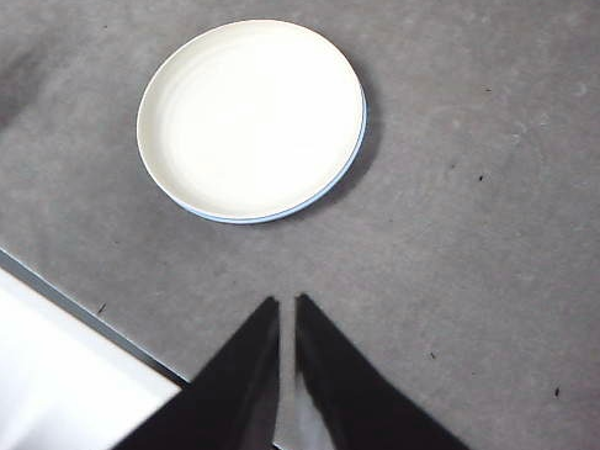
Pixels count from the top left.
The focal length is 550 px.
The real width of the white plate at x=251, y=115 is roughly 20.1 centimeters.
